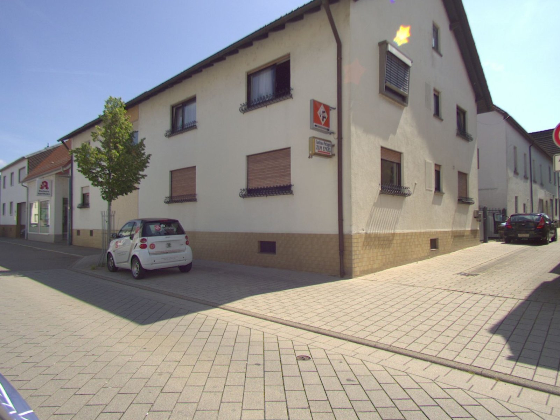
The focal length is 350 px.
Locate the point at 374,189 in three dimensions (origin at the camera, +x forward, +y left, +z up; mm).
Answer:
(9463, -2541, 524)

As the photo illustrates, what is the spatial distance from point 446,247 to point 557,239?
948 centimetres

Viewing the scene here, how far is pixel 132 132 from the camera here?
12275mm

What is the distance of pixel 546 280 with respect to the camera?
25.2ft

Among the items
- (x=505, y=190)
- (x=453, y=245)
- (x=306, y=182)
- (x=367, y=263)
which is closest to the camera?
(x=367, y=263)

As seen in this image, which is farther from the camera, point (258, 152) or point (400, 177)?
point (400, 177)

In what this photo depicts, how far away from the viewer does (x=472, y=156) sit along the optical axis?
16.0 m

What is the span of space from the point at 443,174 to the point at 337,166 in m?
6.46

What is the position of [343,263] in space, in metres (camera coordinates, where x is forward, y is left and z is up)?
(8.81, -1.60, -1.32)

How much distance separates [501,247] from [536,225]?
3679 millimetres

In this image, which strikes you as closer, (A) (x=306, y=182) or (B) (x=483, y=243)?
(A) (x=306, y=182)

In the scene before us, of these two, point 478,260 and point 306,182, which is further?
point 478,260

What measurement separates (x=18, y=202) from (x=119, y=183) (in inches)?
1223

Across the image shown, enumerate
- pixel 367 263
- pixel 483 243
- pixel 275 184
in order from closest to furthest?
1. pixel 367 263
2. pixel 275 184
3. pixel 483 243

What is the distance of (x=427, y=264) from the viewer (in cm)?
1048

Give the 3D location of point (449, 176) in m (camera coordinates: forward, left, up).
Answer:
(13.80, -6.65, 1.26)

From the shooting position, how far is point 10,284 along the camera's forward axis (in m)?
7.89

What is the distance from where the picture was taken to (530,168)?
25835 millimetres

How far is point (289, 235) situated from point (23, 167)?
34.0 metres

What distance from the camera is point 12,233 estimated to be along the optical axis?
3546 centimetres

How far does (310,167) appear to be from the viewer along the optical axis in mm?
9633

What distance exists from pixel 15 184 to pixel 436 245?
40088 millimetres

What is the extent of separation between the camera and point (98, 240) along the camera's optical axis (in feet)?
64.9
